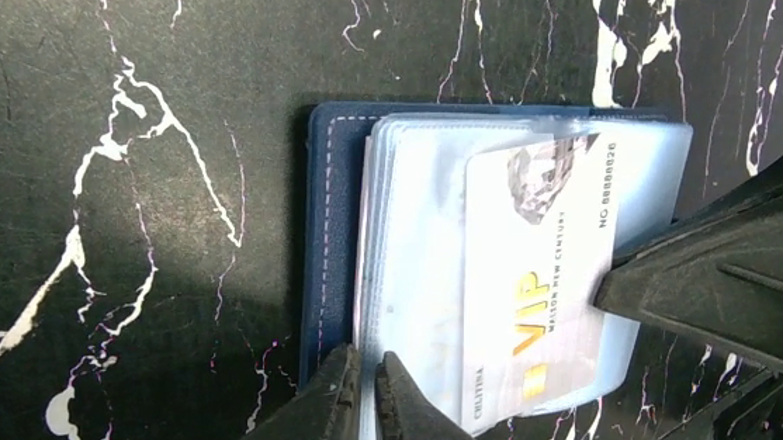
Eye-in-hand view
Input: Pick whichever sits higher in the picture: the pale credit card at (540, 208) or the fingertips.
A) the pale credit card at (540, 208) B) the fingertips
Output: A
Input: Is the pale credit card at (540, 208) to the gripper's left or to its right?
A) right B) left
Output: A
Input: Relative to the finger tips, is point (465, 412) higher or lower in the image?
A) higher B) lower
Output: B
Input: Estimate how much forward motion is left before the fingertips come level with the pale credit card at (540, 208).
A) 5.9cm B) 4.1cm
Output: B
